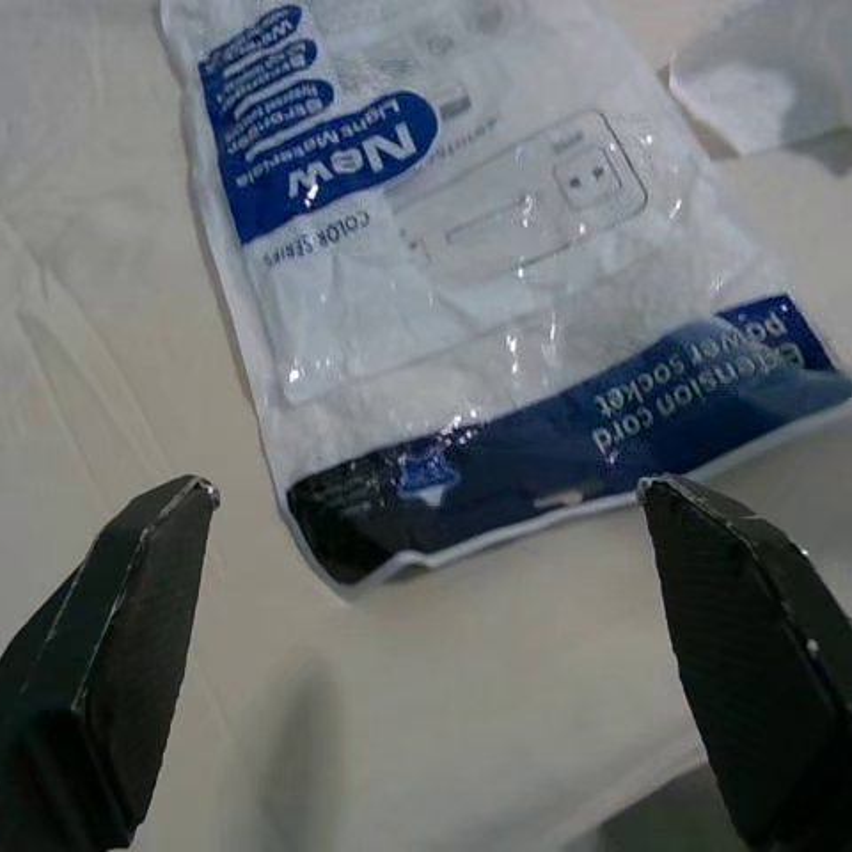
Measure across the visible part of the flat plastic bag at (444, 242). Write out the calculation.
Physical size ~ 18.6 cm
Opposite edges: (227, 305), (710, 165)
Apparent size = sqrt((710 - 227)**2 + (305 - 165)**2) = 503 px
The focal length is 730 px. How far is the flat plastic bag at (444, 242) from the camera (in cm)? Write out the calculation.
Depth = focal length * physical size / apparent size = 730 * 18.6 / 503 = 27.0 cm
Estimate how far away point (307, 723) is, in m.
0.217
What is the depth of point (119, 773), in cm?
7.3
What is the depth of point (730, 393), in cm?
21.6
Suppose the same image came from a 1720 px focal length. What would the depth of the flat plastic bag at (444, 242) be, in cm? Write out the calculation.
Depth = focal length * physical size / apparent size = 1720 * 18.6 / 503 = 63.6 cm
